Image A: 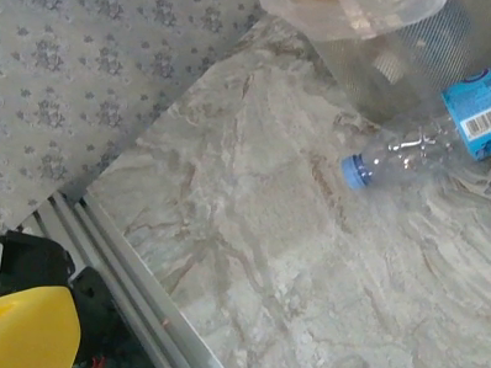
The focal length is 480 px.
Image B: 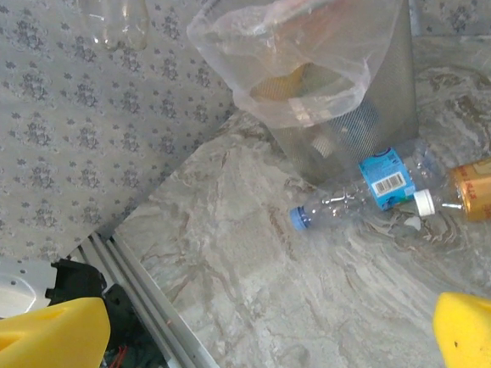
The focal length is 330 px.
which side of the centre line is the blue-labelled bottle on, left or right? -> right
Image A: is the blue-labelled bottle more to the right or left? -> right
